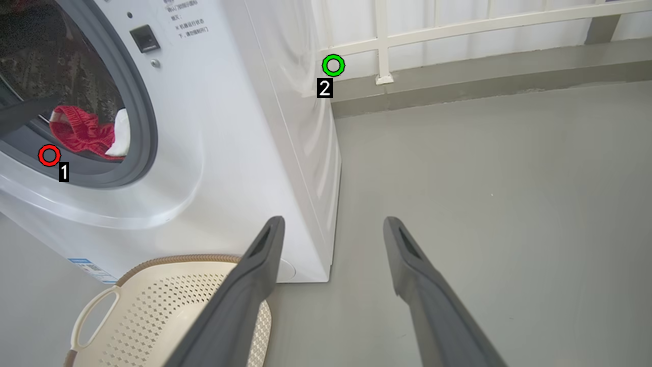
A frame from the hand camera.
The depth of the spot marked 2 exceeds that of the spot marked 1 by 62.6 cm.
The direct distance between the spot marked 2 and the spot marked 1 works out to 89.4 cm.
